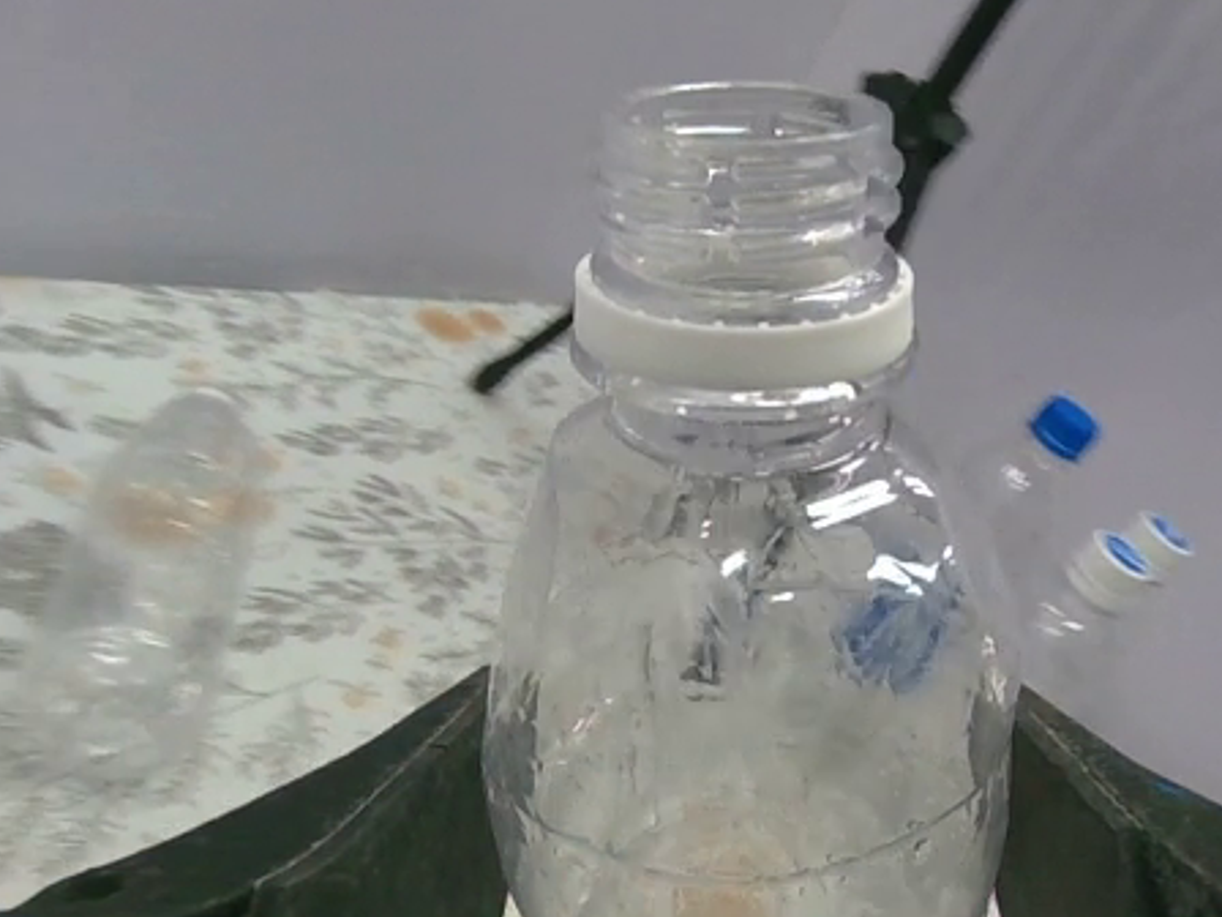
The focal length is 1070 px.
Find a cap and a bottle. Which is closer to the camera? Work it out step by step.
Cap: at (1108, 571), depth ≈ 47.2 cm
Bottle: at (121, 667), depth ≈ 42.0 cm
Compare the depths: 42.0 < 47.2
Answer: bottle
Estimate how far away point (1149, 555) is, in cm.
49.6
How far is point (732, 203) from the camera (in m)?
0.081
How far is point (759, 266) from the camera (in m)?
0.083
